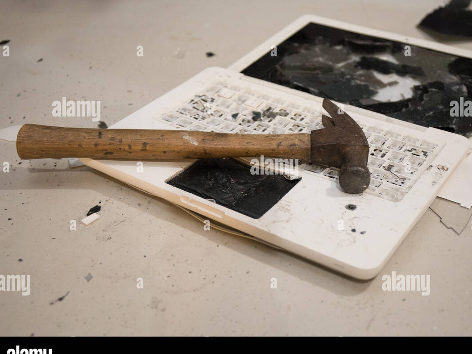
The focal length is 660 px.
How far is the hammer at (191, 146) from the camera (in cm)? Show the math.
Edge pixels: (17, 132), (369, 170)
Real size parallel to the image plane ≈ 35.3 cm
Size in pixels = √((369 − 17)² + (170 − 132)²) = 354 px
Distance = focal length × real size / size in pixels = 660 × 35.3 / 354 = 65.8 cm
